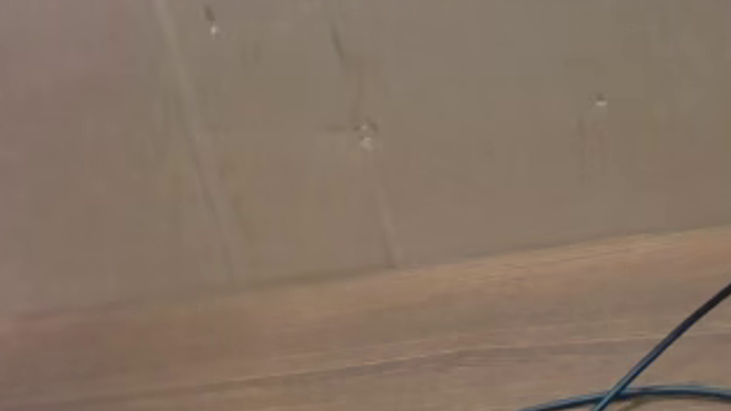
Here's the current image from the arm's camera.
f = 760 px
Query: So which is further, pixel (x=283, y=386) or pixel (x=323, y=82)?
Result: pixel (x=323, y=82)
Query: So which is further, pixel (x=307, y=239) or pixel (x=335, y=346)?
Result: pixel (x=307, y=239)
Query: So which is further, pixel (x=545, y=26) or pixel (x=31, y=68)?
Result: pixel (x=31, y=68)
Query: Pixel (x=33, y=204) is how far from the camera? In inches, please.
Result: 29.1 inches
